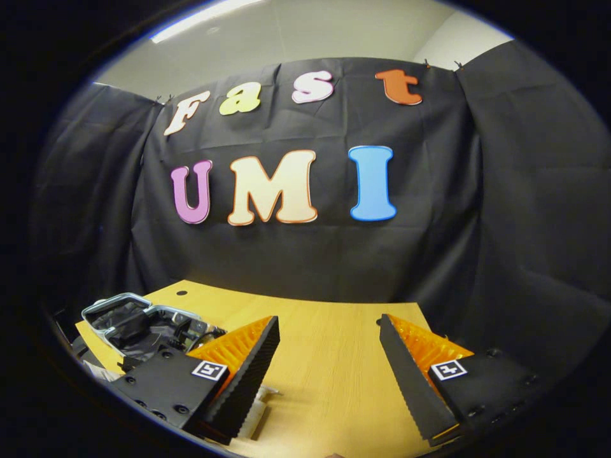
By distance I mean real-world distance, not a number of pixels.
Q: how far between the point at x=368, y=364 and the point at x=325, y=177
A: 72.1 cm
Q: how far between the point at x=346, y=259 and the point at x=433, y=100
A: 91.5 cm
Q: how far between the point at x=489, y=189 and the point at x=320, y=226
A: 71.4 cm
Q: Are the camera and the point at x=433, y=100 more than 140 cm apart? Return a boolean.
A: false
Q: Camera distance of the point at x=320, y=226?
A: 78.1 cm
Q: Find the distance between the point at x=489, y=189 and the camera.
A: 54.5 cm
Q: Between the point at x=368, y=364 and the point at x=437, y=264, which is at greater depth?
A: the point at x=437, y=264
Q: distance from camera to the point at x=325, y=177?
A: 76.9 cm
